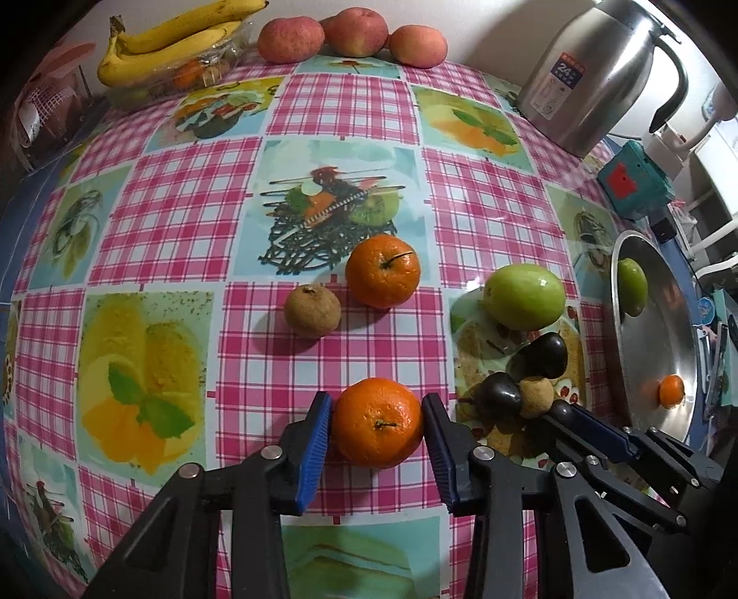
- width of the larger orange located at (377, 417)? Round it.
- 4 centimeters
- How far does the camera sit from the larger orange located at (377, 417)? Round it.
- 10 centimeters
